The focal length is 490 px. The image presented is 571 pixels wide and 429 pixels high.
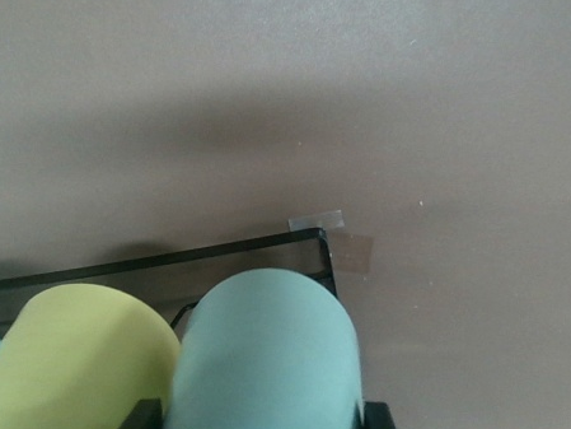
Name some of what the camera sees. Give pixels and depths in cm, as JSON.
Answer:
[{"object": "mint green cup", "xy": [257, 410], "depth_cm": 11.7}]

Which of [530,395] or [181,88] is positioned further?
[530,395]

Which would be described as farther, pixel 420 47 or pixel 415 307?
pixel 415 307

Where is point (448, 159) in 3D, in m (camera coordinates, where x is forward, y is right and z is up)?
(0.263, 0.087, 0.029)

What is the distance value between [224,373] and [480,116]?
195 millimetres

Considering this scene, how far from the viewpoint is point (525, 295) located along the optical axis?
0.285m

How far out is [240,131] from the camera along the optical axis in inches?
10.27

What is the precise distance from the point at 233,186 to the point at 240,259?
4.2cm

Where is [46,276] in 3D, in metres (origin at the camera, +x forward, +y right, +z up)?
(0.286, -0.138, -0.036)

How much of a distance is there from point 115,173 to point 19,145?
5.1 cm

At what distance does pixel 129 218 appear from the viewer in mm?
276

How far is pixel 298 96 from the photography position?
255 millimetres

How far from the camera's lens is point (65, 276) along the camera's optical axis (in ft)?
0.936

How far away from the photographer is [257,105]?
0.257m

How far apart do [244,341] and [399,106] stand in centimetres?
16.2

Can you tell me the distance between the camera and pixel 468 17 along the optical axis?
9.52 inches

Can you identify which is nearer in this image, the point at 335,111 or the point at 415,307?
the point at 335,111

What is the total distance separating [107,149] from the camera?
26.5 cm
